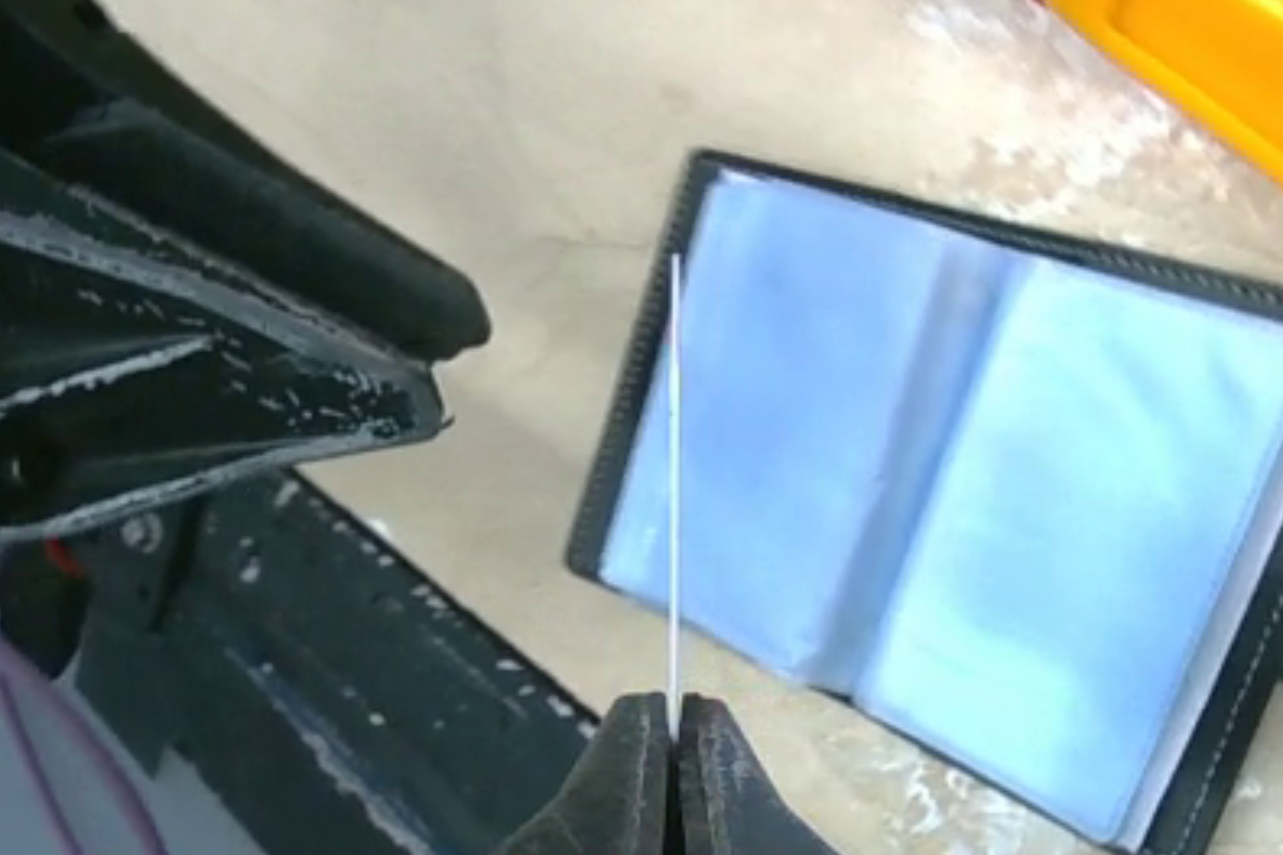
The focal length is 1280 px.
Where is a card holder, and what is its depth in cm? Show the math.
Pixel: (911, 505)
Endpoints: (974, 773), (1106, 246)
Span in the image = √((1106 − 974)² + (773 − 246)²) = 543 px
Physical span ≈ 10.1 cm
Distance from the camera = focal length × physical span / span in the image = 1280 × 10.1 / 543 = 23.8 cm
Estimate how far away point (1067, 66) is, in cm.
23.9
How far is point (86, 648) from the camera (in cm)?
46.9
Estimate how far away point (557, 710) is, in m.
0.32
